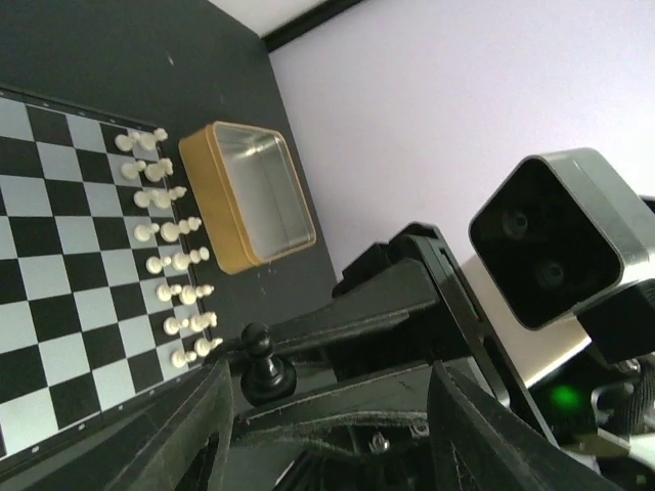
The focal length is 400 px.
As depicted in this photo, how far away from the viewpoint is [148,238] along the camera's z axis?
394mm

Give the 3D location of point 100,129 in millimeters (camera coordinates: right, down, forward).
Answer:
(-218, -113, 379)

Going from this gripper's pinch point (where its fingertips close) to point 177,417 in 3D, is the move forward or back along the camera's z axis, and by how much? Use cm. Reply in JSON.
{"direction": "back", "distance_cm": 2.3}

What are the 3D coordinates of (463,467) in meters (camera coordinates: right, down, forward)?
(0.026, 0.043, 0.078)

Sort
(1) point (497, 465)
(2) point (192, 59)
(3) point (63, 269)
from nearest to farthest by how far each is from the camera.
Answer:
(1) point (497, 465) < (3) point (63, 269) < (2) point (192, 59)

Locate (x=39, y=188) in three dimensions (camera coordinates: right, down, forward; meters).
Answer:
(-0.227, -0.047, 0.312)

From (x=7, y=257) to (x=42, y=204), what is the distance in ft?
0.169

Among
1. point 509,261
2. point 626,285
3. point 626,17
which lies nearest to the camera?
point 626,285

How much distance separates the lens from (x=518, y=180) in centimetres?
11.8

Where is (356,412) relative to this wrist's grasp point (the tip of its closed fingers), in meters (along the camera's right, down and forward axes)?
(0.007, 0.013, 0.017)

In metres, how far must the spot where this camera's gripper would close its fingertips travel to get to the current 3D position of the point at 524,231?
0.074

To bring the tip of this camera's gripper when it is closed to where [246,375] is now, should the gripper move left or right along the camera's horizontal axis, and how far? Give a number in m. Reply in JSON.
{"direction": "left", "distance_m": 0.023}

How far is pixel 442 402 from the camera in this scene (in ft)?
0.287

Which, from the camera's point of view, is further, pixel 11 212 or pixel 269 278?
pixel 269 278

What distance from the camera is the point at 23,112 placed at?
317mm

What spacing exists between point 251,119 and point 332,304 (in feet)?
1.997

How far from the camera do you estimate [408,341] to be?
14.4 centimetres

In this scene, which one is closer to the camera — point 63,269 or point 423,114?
point 63,269

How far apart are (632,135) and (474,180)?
0.250 meters

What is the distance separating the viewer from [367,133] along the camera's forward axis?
80.9 centimetres

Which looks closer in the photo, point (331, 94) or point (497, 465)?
point (497, 465)

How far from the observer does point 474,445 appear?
7.2 centimetres

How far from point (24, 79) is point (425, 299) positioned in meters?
0.392

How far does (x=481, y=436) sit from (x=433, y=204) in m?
0.737

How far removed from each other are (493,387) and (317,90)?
807 mm

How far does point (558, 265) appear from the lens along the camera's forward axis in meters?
0.114

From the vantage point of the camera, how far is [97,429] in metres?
0.304
